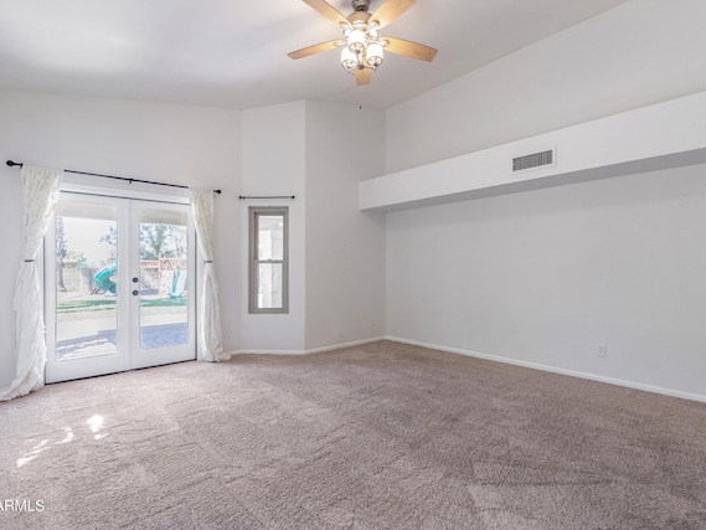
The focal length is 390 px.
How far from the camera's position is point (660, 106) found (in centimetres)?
327

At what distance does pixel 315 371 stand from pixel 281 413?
1.28m

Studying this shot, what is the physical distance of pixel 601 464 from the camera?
243 centimetres

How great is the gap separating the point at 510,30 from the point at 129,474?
16.7ft

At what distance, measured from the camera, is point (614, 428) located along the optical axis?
296 centimetres

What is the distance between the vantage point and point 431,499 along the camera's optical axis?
209 cm

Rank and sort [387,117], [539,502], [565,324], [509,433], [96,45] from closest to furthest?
[539,502], [509,433], [96,45], [565,324], [387,117]

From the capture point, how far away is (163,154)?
4.93m

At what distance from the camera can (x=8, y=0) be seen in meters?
2.91

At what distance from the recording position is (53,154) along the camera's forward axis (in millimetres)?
4220

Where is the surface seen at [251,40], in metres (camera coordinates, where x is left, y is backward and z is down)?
(0.98, -3.74, -2.16)

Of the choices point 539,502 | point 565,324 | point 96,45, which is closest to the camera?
point 539,502

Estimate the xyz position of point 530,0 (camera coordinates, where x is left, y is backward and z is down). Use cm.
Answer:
(-162, -355, -241)

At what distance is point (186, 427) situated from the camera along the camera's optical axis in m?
3.06

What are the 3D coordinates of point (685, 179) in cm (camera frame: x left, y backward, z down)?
(-308, -361, -79)

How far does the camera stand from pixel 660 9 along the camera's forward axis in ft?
11.9

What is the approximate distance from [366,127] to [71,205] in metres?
4.10

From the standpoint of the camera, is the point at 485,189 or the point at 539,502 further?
the point at 485,189

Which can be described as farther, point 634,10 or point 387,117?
point 387,117

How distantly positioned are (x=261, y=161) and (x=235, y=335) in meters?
2.48

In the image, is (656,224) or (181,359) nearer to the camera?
(656,224)

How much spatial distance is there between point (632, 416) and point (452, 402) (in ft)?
4.68

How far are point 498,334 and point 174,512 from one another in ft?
13.6
